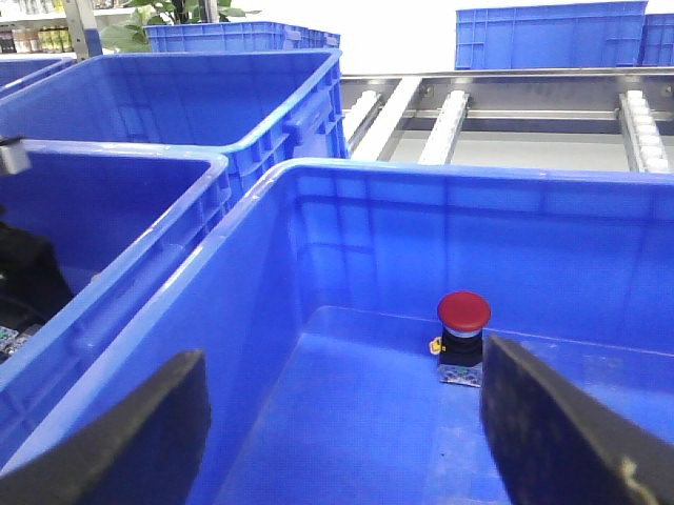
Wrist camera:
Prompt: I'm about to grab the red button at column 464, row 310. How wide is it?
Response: 3.7 cm.

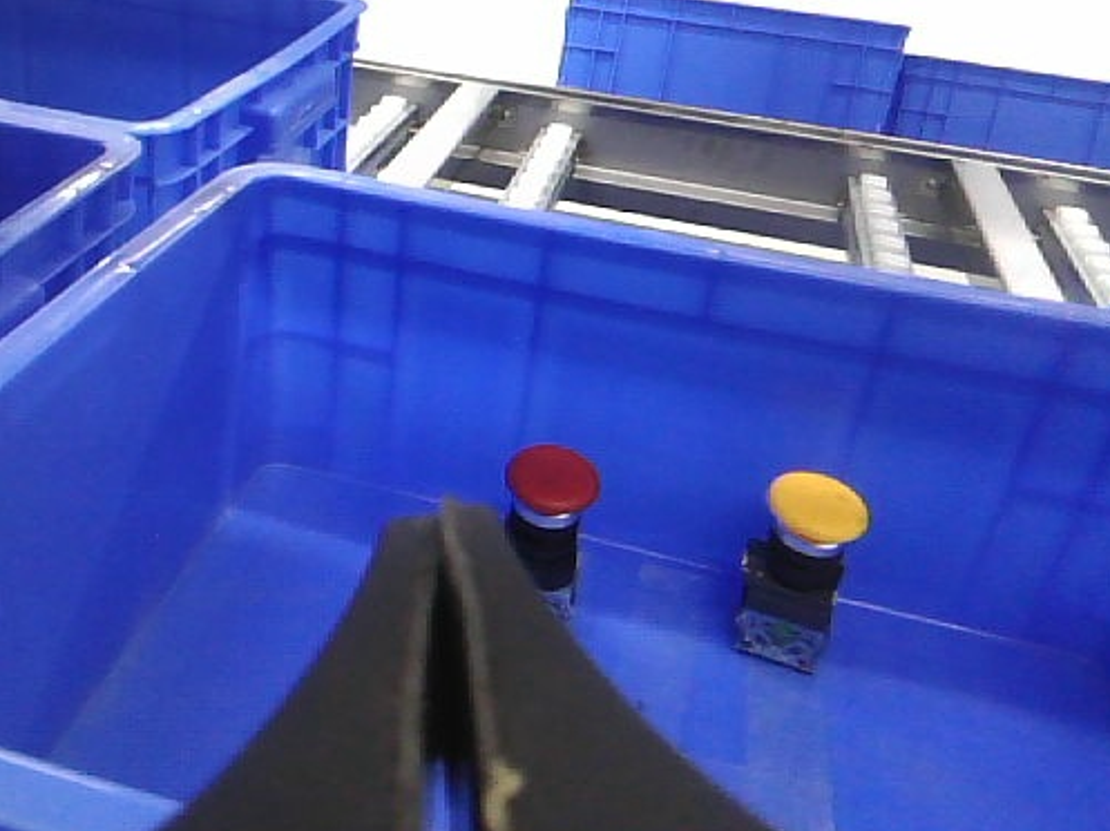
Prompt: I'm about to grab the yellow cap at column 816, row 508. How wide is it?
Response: 3.7 cm.

